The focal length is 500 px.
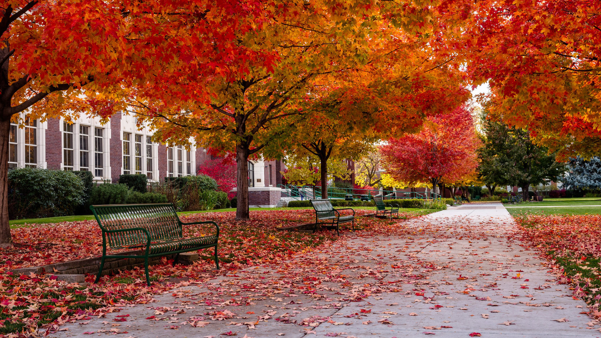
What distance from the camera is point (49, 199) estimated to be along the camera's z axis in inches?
732

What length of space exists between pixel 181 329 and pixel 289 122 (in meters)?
10.9

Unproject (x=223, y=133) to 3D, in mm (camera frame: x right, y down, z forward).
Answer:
(-2407, -1111, 15487)

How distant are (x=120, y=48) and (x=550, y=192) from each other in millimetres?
64452

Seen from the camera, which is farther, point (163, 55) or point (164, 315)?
point (163, 55)

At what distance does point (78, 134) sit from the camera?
890 inches

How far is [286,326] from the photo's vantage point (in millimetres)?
4630

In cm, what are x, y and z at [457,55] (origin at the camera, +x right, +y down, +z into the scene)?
(382, -276, 1223)

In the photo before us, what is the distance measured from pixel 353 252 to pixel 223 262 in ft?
9.22

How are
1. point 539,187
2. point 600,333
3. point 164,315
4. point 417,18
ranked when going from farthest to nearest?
1. point 539,187
2. point 417,18
3. point 164,315
4. point 600,333

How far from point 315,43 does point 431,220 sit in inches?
463

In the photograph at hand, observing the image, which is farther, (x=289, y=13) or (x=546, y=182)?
(x=546, y=182)

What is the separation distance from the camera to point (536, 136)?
56.4 ft

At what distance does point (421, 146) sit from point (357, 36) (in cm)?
2407

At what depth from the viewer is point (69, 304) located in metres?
5.37

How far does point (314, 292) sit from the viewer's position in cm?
619

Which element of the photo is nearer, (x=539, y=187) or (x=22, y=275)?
(x=22, y=275)

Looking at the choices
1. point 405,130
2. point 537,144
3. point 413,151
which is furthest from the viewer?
point 413,151

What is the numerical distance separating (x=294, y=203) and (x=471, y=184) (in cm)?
3058

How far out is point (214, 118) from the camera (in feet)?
53.0

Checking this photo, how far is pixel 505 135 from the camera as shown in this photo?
4448cm

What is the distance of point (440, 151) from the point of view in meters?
31.9

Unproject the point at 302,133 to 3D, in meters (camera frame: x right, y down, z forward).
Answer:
(0.06, -1.03, 14.76)
